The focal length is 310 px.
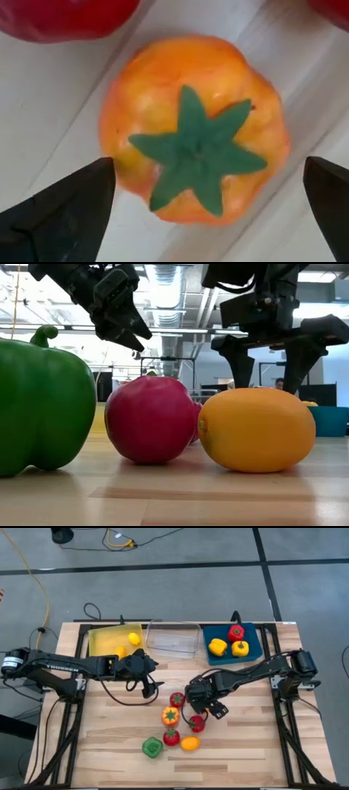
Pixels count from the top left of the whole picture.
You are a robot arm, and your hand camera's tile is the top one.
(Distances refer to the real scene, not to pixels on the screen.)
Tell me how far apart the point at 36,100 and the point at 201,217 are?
10.0 cm

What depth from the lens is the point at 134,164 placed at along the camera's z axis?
106mm

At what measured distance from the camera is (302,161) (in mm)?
179

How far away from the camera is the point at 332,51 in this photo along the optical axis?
0.159m

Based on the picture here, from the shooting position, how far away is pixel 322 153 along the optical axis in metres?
0.179

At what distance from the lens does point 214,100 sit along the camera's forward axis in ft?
0.336

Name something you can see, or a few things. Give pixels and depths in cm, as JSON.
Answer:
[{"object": "orange tomato", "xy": [195, 127], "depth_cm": 10.2}]

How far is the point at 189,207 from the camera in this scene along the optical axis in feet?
0.354

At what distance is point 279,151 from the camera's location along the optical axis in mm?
115

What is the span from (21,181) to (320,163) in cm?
14.6

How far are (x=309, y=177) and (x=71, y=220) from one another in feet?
0.248

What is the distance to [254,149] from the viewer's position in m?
0.108

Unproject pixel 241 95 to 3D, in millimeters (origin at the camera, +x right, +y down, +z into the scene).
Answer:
(23, -12, 105)

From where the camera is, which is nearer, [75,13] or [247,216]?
[75,13]

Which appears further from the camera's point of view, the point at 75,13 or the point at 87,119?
the point at 87,119

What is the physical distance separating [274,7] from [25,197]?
0.164m

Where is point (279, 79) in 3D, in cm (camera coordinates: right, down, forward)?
(5.6, -2.8, 16.1)

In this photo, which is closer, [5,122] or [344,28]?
[344,28]
